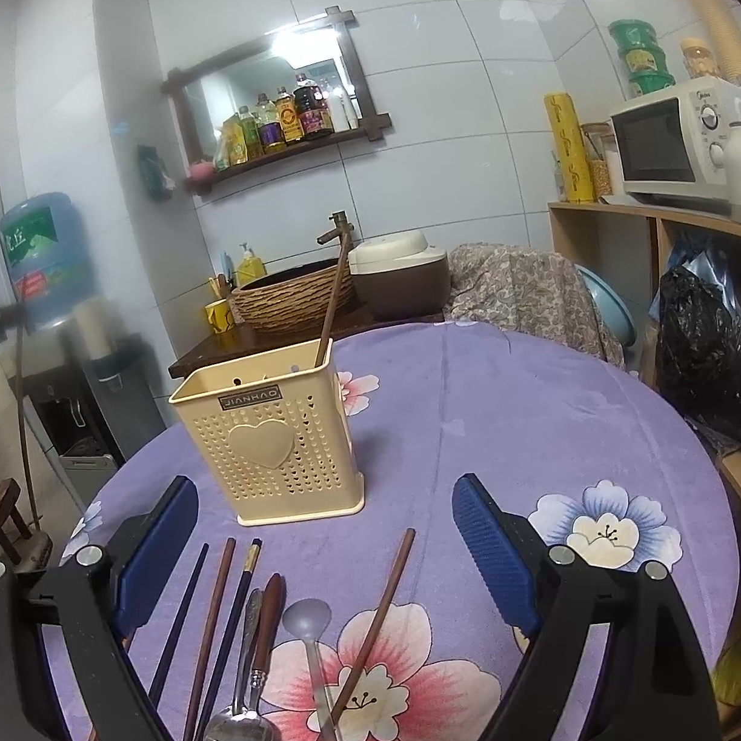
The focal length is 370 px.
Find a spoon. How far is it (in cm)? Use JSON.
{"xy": [305, 620], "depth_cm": 24.0}
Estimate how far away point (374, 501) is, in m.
0.345
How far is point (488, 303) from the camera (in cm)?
79.0
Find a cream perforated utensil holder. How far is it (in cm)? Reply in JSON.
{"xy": [265, 417], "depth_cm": 29.9}
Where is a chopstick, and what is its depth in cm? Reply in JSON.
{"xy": [346, 694], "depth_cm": 17.6}
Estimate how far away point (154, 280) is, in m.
1.038
